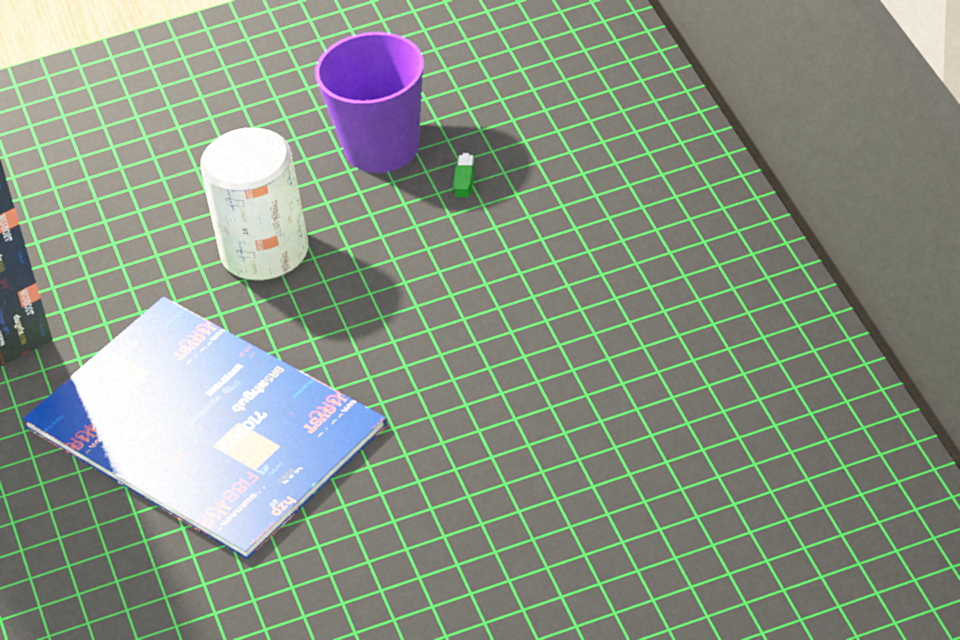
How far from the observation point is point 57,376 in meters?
2.266

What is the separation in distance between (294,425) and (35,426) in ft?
0.683

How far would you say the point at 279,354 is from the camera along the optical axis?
226.0cm

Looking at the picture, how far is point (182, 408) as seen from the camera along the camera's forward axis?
2.214 metres

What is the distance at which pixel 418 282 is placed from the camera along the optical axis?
90.69 inches

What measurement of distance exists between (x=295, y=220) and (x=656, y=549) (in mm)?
436

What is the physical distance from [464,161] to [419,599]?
46.7 centimetres

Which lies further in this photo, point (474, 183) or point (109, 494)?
point (474, 183)

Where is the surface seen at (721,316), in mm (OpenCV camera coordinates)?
(194, -3, 2244)

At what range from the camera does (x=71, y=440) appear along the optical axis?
7.221ft

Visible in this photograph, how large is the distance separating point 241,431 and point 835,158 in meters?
0.515

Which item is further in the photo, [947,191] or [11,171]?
[11,171]

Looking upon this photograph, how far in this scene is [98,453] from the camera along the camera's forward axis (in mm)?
2188

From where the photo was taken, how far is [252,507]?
7.001 feet

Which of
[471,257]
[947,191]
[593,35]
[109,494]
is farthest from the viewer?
[593,35]

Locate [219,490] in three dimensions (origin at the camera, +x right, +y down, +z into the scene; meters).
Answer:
(-0.200, 0.131, 2.149)

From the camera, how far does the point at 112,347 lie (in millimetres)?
2270
